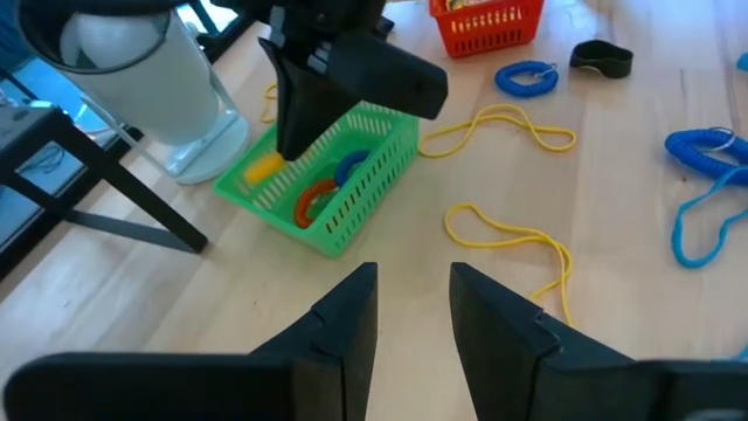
Prompt: If the orange coil near column 325, row 186 were turned to face away from the blue coil near column 539, row 69, which way would it face in the image, left or right?
Response: Left.

Prompt: Which way should a wrist camera swing, right or left, to re-center its view from the orange coil near column 325, row 186 to the blue coil near column 539, row 69?
Response: Right.

Prompt: Moving your eyes upward from the bottom of the picture, which do you hit first: the orange coil near column 325, row 186 or the blue coil near column 539, row 69?
Response: The orange coil.

